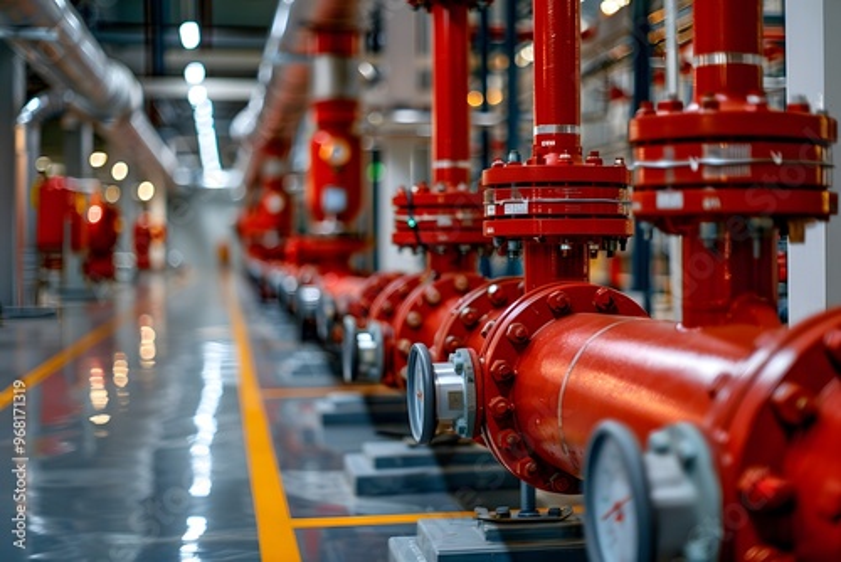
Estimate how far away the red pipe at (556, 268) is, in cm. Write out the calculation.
Opposite edges: (524, 266), (589, 266)
Real size ≈ 19.6 cm
Size in the image = 589 - 524 = 65 px
Focal length ≈ 1080 px
Depth = focal length × real size / size in the image = 1080 × 19.6 / 65 = 325.7 cm
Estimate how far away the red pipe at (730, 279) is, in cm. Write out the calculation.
Opposite edges: (681, 282), (776, 282)
Real size ≈ 18.9 cm
Size in the image = 776 - 681 = 95 px
Depth = focal length × real size / size in the image = 1080 × 18.9 / 95 = 214.9 cm
